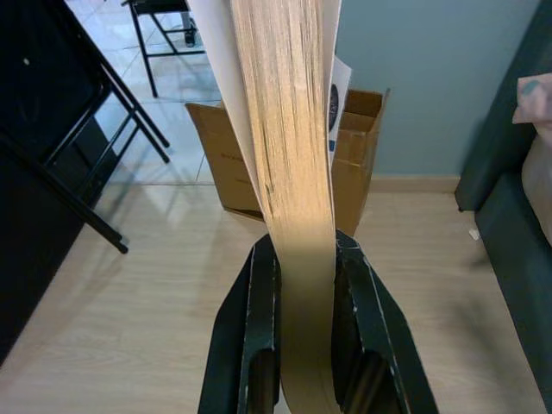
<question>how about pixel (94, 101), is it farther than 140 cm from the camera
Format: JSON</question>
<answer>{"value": false}</answer>
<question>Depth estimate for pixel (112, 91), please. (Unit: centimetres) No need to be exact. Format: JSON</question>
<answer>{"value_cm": 111}</answer>
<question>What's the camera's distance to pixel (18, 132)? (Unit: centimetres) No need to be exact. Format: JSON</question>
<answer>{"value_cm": 83}</answer>
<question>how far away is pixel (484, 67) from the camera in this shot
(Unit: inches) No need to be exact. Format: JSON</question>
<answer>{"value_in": 32}</answer>
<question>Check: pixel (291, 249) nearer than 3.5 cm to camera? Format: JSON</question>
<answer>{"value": false}</answer>
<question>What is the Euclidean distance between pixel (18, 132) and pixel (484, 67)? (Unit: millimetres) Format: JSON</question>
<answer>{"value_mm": 1087}</answer>
